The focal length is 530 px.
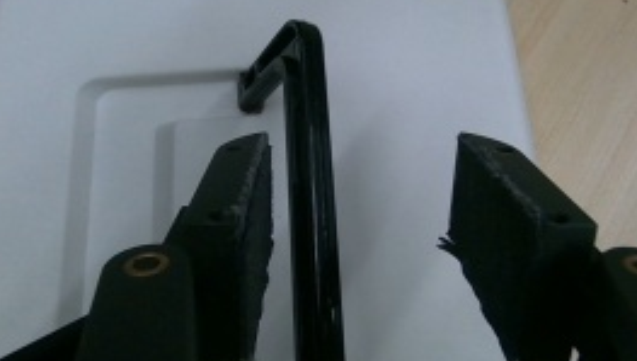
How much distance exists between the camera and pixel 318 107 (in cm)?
10.5

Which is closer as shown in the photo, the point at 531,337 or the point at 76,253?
the point at 531,337

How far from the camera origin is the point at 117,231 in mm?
161

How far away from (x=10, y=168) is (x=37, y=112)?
0.062ft

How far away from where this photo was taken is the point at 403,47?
168 millimetres

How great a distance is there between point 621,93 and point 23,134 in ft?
0.683

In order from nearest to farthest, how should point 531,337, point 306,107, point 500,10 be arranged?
point 531,337 < point 306,107 < point 500,10

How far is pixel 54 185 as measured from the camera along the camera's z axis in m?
0.160

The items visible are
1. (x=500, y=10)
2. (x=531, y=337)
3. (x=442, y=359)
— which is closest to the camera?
(x=531, y=337)

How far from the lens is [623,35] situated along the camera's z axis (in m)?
0.198

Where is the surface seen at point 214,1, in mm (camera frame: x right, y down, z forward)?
(-35, -60, 172)

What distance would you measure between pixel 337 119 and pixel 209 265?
0.318ft

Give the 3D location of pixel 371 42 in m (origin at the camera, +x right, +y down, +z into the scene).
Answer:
(0.017, -0.045, 0.169)

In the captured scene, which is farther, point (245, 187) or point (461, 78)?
point (461, 78)

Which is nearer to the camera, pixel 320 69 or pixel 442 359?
pixel 320 69

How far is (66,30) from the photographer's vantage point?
17.1 centimetres

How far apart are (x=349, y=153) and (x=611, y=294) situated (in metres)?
0.102

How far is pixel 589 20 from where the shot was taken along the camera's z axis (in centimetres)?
19.9

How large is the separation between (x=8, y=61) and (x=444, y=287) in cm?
15.5

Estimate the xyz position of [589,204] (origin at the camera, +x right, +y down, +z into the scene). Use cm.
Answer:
(9.5, 0.8, 18.4)

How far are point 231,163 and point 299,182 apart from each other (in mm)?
13

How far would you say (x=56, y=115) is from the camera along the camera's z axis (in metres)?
0.165

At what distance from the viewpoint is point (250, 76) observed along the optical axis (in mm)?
157
